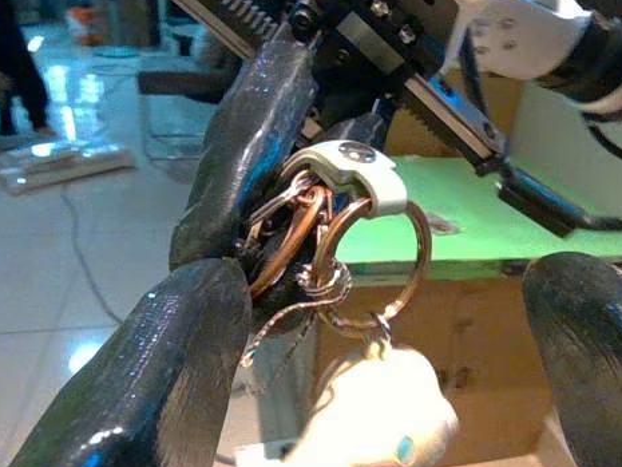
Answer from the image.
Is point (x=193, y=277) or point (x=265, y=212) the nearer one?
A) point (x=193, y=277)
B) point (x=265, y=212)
A
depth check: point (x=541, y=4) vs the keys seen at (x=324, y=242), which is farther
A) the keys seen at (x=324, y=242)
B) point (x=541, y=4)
B
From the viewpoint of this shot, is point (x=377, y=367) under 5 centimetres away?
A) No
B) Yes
A
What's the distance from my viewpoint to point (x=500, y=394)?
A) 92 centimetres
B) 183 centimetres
A
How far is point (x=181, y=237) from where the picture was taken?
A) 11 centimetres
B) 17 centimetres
A
